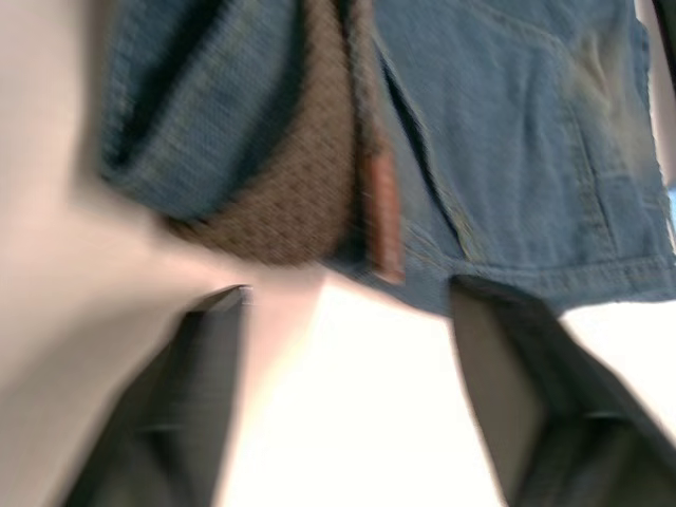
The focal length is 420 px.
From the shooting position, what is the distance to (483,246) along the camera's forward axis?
188 millimetres

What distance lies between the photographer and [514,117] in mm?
218

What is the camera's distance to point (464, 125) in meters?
0.188

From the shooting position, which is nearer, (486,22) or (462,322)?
(462,322)

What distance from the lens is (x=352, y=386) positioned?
0.460ft

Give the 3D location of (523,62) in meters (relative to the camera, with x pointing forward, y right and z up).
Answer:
(0.231, 0.105, 0.105)

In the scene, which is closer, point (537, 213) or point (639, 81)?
point (537, 213)

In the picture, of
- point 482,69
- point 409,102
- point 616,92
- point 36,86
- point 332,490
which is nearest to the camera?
point 36,86

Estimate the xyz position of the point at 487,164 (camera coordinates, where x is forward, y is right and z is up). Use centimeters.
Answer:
(19.7, 7.2, 4.0)

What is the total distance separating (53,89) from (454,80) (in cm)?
15.5

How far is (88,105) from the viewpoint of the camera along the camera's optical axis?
0.313 ft

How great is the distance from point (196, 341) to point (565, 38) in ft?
0.969

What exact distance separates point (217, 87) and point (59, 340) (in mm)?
66

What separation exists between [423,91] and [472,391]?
126 mm

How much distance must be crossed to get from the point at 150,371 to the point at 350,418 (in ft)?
0.281

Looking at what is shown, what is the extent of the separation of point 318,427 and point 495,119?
166 millimetres

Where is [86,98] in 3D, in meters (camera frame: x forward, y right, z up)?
(0.095, -0.058, 0.035)

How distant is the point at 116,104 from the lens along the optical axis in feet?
0.306

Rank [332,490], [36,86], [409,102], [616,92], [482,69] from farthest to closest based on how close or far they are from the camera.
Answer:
[616,92] > [482,69] > [409,102] > [332,490] > [36,86]

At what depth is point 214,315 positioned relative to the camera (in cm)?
8.0

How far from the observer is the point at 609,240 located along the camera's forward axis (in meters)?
0.254

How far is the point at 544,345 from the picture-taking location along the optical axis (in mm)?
66

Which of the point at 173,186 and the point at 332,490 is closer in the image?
the point at 173,186
